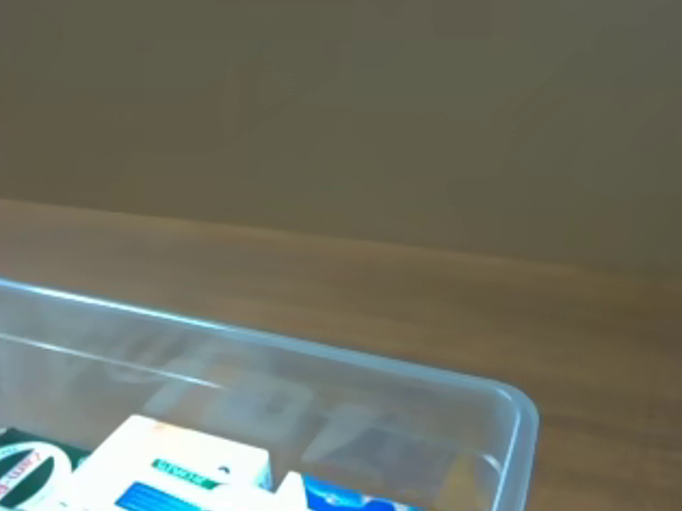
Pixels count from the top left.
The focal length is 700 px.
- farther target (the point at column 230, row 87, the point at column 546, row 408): the point at column 230, row 87
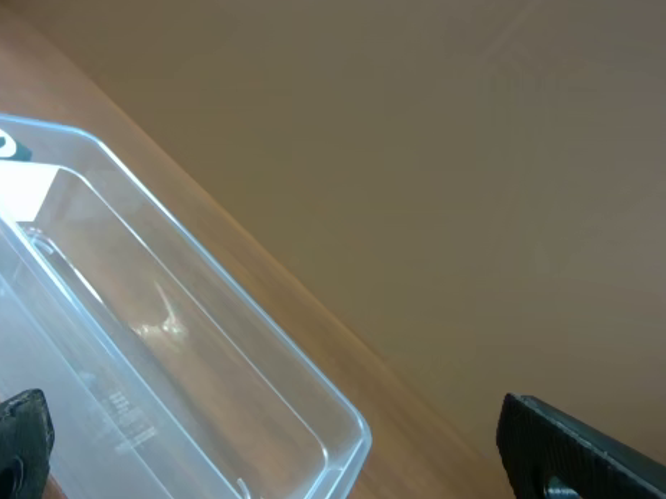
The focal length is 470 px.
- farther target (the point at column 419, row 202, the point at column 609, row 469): the point at column 419, row 202
